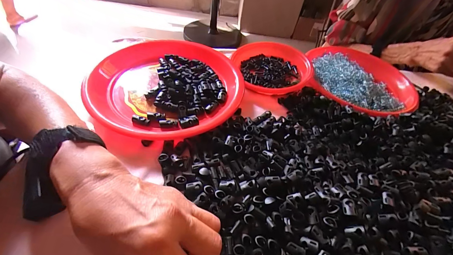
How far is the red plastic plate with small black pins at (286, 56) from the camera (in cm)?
45.8
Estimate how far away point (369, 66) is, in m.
0.46
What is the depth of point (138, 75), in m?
0.38
